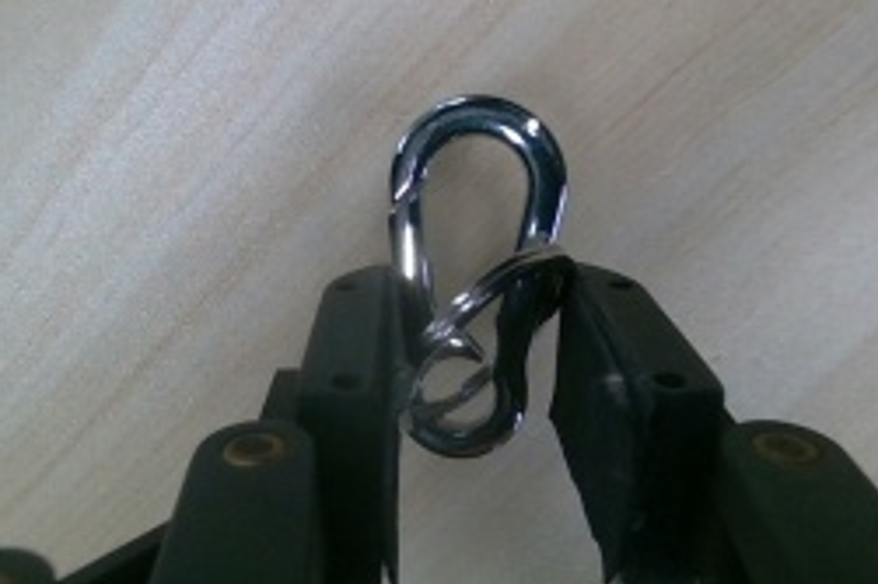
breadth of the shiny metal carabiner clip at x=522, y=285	2 cm
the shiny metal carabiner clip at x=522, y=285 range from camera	10 cm
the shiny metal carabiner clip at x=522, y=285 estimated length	5 cm
